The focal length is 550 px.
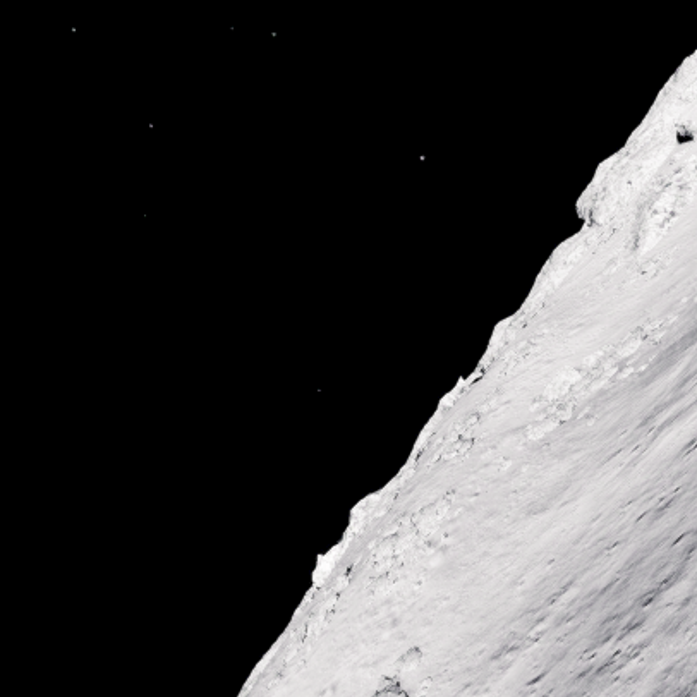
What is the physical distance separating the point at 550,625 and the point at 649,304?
2610 cm

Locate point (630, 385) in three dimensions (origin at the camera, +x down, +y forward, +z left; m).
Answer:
(1.97, 27.51, -14.40)

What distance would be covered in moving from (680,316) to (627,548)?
18.9 meters

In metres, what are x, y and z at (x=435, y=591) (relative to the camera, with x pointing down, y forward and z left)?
(12.17, 26.59, -4.38)

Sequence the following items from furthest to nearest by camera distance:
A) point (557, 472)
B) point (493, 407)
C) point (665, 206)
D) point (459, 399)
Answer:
point (459, 399), point (665, 206), point (493, 407), point (557, 472)

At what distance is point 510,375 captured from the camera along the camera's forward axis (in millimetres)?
45717

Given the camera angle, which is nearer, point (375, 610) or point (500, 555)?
point (500, 555)

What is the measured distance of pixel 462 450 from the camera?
38167 millimetres

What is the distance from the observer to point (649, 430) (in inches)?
843

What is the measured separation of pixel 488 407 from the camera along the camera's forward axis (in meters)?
42.7

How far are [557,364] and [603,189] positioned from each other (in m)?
37.0

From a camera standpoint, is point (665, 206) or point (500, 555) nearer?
point (500, 555)

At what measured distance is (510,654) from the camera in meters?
17.4

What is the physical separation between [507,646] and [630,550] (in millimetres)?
5776

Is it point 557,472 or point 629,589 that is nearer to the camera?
point 629,589

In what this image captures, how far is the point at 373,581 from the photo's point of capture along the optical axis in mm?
33963

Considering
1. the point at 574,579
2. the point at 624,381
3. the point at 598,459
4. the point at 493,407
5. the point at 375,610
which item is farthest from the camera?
the point at 493,407

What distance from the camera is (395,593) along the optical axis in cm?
2996

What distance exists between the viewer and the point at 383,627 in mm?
28182

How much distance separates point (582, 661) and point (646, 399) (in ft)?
47.9

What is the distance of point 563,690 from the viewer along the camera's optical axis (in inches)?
511

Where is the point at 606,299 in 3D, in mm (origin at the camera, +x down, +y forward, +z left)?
(-3704, 43290, -20542)

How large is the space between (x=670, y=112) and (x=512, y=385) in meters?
44.0
